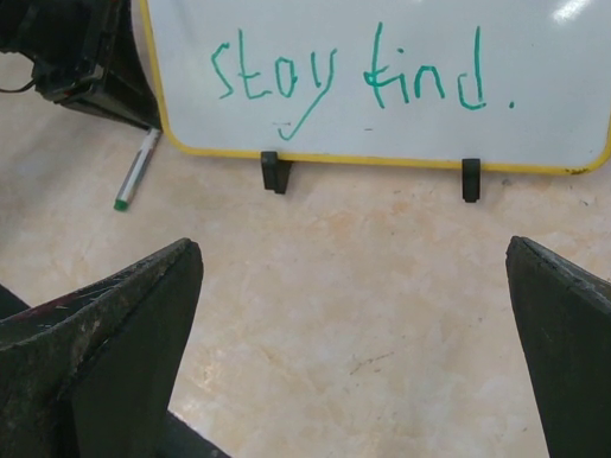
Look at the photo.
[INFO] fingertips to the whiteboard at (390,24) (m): 0.24
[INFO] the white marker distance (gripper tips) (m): 0.37
